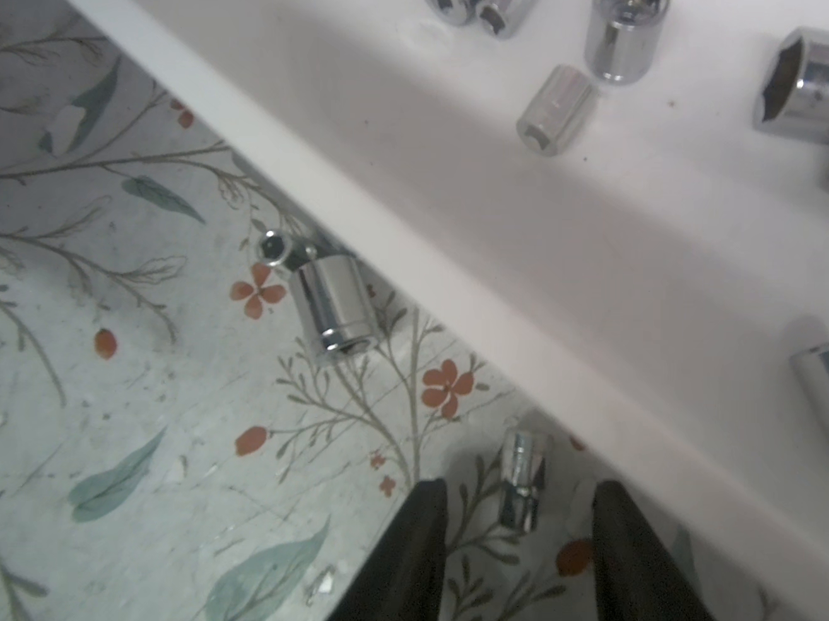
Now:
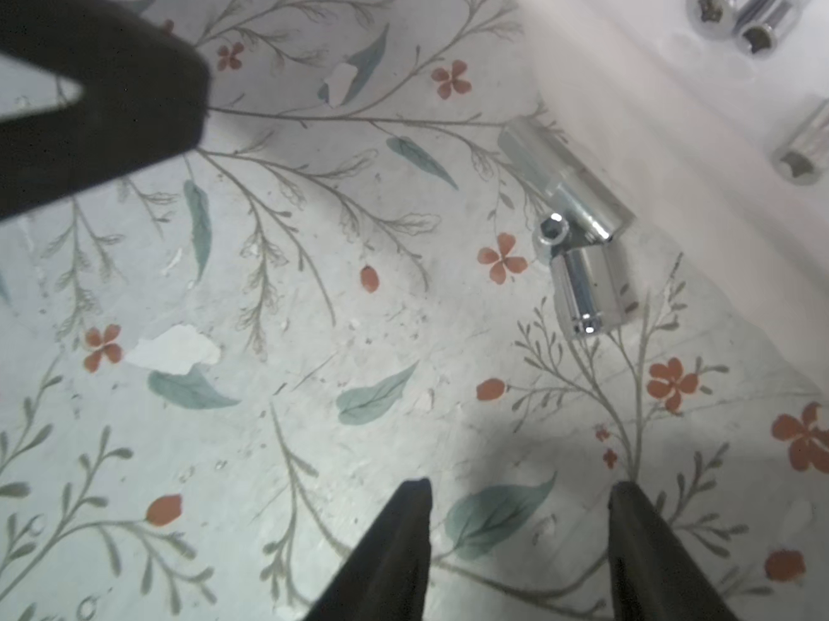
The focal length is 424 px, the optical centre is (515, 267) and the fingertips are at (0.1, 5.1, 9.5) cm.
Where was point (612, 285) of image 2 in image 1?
[359, 294]
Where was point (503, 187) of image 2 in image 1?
[255, 212]
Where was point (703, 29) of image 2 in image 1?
[445, 16]
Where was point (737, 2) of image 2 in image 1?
out of view
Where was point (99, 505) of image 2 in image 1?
out of view
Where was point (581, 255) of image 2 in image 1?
[318, 268]
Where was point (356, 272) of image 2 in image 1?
[89, 339]
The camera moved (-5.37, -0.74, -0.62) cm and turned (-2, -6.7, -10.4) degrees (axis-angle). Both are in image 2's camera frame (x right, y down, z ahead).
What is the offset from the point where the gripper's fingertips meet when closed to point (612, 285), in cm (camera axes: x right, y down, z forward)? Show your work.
In image 1: (359, 294)
Lens distortion: small
Without the rotation = (359, 294) rotated by (2, 6.7, 10.4) degrees = (412, 255)
Parallax in x = 412 − 612 = -200 px
Pixels from centre = 412 − 515 = -103 px
Depth = (focal length × move right − pixels from centre × move ahead) ÷ parallax = (424 × (-5.37) − (-103) × (-0.62)) ÷ (-200) = (-2276.88 − 63.86) ÷ (-200) = -2340.74 ÷ (-200) = 11.7 cm
Right of the camera = (x − centre x) × depth ÷ focal length = (612 − 515) × 11.7 ÷ 424 = 2.7 cm
Down from the camera = (y − centre y) × depth ÷ focal length = (285 − 267) × 11.7 ÷ 424 = 0.5 cm
Offset = (right, down, depth) − fingertips = (2.7, 0.5, 11.7) − (0.1, 5.1, 9.5) = (2.6, -4.6, 2.2) cm
If I closed now, would that point be between the fingertips? no
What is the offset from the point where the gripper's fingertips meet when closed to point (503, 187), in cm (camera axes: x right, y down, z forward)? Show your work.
In image 1: (255, 212)
Lens distortion: small
Without the rotation = (255, 212) rotated by (2, 6.7, 10.4) degrees = (332, 161)
Parallax in x = 332 − 503 = -171 px
Pixels from centre = 332 − 515 = -183 px
Depth = (focal length × move right − pixels from centre × move ahead) ÷ parallax = (424 × (-5.37) − (-183) × (-0.62)) ÷ (-171) = (-2276.88 − 113.46) ÷ (-171) = -2390.34 ÷ (-171) = 14.0 cm
Right of the camera ≈ -0.4 cm
Down from the camera ≈ -2.4 cm
Offset = (right, down, depth) − fingertips = (-0.4, -2.4, 14.0) − (0.1, 5.1, 9.5) = (-0.5, -7.5, 4.5) cm
If I closed now, would that point be between the fingertips? no
